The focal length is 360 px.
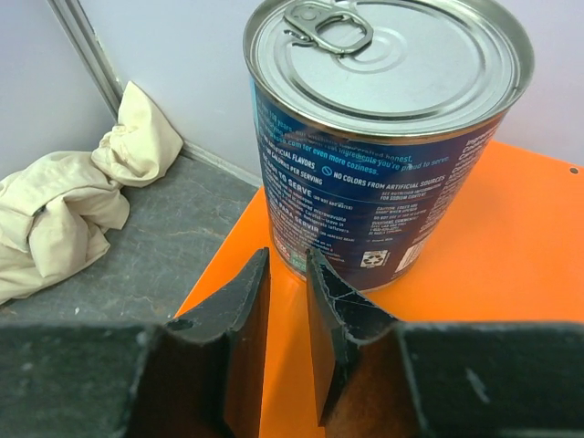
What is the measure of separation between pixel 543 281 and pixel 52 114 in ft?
2.421

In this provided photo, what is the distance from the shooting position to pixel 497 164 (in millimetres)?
222

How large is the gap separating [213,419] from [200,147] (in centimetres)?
67.9

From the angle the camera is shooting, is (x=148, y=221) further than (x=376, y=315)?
Yes

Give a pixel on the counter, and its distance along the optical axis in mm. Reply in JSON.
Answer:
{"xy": [474, 292], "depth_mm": 178}

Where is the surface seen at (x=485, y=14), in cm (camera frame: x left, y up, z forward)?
(-5.9, 6.3, 10.7)

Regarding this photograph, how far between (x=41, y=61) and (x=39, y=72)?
18 mm

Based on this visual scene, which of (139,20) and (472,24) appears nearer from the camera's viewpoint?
(472,24)

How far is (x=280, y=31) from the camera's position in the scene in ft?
0.359

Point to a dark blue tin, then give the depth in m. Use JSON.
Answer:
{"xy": [365, 192], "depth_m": 0.109}

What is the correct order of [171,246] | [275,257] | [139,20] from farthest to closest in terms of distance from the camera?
1. [171,246]
2. [139,20]
3. [275,257]

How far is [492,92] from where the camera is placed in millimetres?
96

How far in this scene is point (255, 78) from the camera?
0.100 m

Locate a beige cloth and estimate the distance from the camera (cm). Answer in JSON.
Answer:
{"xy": [74, 202], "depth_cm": 52.7}

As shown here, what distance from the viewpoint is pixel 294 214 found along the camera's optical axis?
0.442 feet

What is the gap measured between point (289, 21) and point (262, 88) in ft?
0.095

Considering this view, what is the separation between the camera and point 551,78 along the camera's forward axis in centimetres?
30.2

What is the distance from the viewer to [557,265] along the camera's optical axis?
185 millimetres

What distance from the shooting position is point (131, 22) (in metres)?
0.523

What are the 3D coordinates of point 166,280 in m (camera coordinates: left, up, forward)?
(0.198, -0.095, 0.561)
